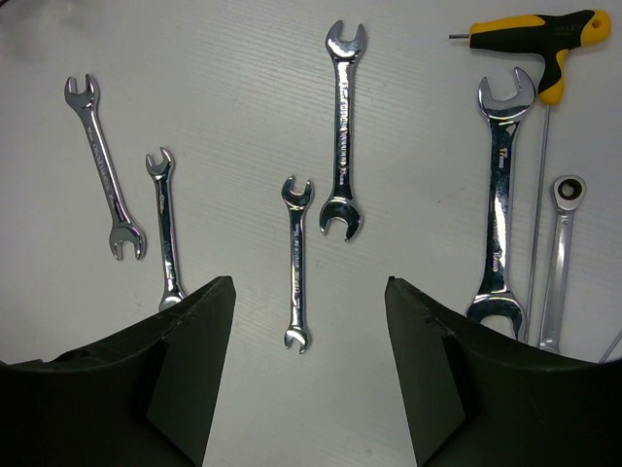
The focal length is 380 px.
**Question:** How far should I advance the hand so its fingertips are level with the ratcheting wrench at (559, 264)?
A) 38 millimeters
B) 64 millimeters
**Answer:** B

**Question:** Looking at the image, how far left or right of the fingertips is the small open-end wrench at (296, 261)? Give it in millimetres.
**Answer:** 9 millimeters to the left

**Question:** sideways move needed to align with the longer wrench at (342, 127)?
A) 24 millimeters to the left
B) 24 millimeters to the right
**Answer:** B

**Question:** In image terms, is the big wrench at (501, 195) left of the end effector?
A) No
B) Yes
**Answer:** A

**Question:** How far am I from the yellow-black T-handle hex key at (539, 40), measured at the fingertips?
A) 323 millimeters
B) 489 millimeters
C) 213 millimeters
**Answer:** C

